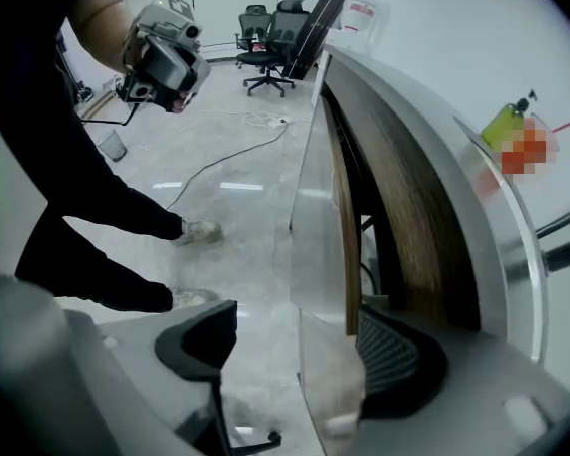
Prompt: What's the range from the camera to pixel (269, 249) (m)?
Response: 0.801 m

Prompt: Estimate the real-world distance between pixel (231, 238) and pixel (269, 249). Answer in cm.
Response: 21.9 cm

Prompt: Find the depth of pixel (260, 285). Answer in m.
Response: 0.726 m

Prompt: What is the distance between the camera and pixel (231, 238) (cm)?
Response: 80.8 cm

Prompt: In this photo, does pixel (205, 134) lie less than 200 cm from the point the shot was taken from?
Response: yes

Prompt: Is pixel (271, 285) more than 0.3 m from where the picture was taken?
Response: yes

